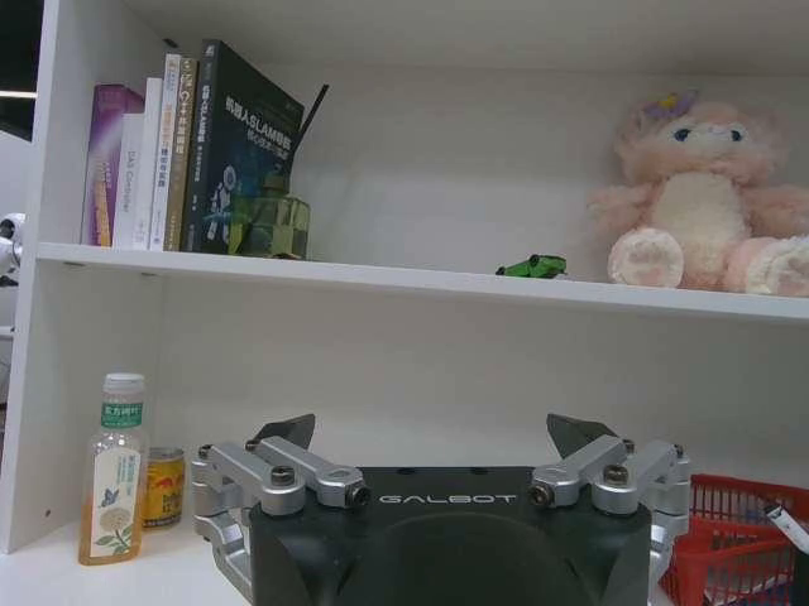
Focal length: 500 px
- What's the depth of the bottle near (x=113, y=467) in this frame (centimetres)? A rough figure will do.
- 54 cm
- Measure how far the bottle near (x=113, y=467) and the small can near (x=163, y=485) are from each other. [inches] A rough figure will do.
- 4 in
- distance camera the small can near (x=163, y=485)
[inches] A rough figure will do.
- 24 in
